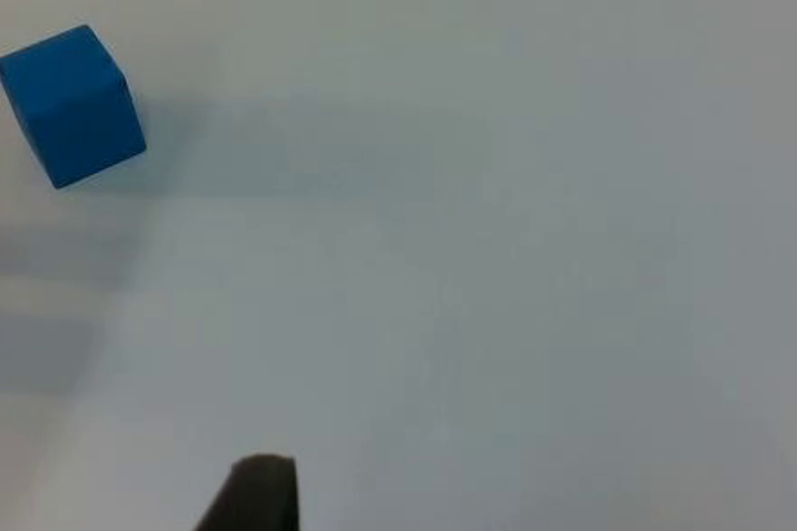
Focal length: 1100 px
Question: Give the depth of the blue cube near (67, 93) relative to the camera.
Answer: 51.7 centimetres

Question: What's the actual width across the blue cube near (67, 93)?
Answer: 5.1 centimetres

